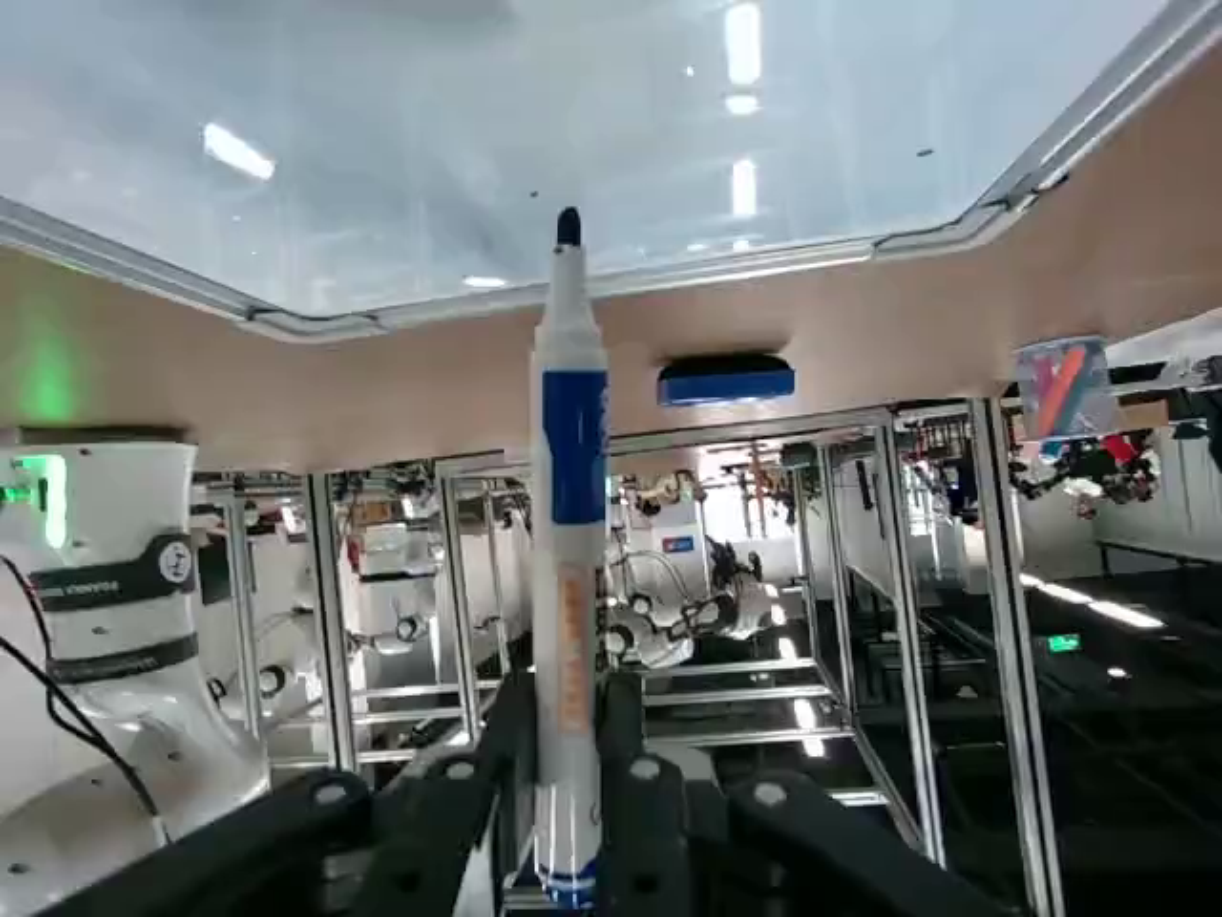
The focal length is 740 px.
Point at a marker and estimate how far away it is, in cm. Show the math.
Pixel: (568, 574)
Edges: (535, 552), (604, 552)
Size in the image = 604 − 535 = 69 px
Real size ≈ 1.3 cm
Depth = focal length × real size / size in the image = 740 × 1.3 / 69 = 13.9 cm
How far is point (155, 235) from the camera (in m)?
0.216
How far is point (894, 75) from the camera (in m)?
0.172
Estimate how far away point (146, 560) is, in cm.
65.3
